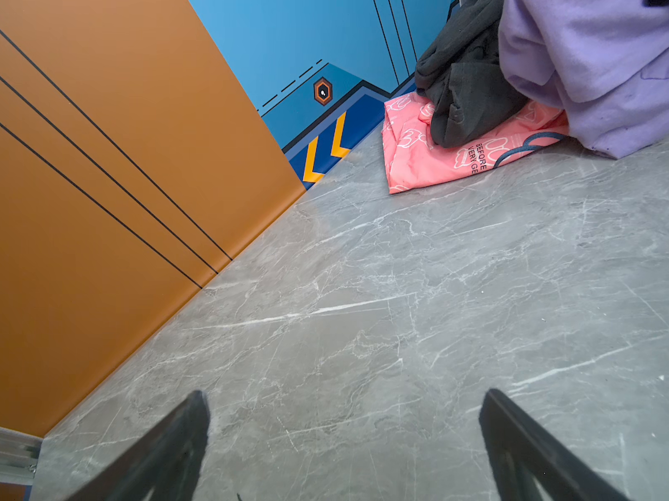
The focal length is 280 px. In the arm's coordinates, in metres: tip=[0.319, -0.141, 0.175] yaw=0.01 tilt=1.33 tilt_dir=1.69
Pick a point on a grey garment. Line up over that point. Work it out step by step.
Grey garment: at (466, 87)
Spot straight below the gripper: (445, 493)
Error right in the image ≈ 0.140 m
Error up in the image ≈ 0.341 m
Image right, in the arm's axes = (cos(yaw), sin(yaw)) = (cos(0.01), sin(0.01)) = (1.000, 0.010)
Image up, in the arm's axes = (-sin(yaw), cos(yaw)) = (-0.010, 1.000)
Move = error right × image right + error up × image up = 0.140 × (1.000, 0.010) + 0.341 × (-0.010, 1.000) = (0.137, 0.342) m
Goal = tip + move = (0.319, -0.141) + (0.137, 0.342) = (0.456, 0.201) m
Length of the move = √(0.137² + 0.342²) = 0.368 m
Lined up before the move (within 0.02 m)? 0.368 ≥ 0.02, so no
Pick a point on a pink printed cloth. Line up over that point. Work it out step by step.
Pink printed cloth: at (419, 164)
Spot straight below the gripper: (445, 493)
Error right in the image ≈ 0.061 m, ignoring height (the point only appears left of the landing spot because of the viewpoint)
Error up in the image ≈ 0.331 m
Image right, in the arm's axes = (cos(yaw), sin(yaw)) = (cos(0.01), sin(0.01)) = (1.000, 0.010)
Image up, in the arm's axes = (-sin(yaw), cos(yaw)) = (-0.010, 1.000)
Move = error right × image right + error up × image up = 0.061 × (1.000, 0.010) + 0.331 × (-0.010, 1.000) = (0.058, 0.332) m
Goal = tip + move = (0.319, -0.141) + (0.058, 0.332) = (0.377, 0.191) m
Length of the move = √(0.058² + 0.332²) = 0.337 m
Lined up before the move (within 0.02 m)? 0.337 ≥ 0.02, so no
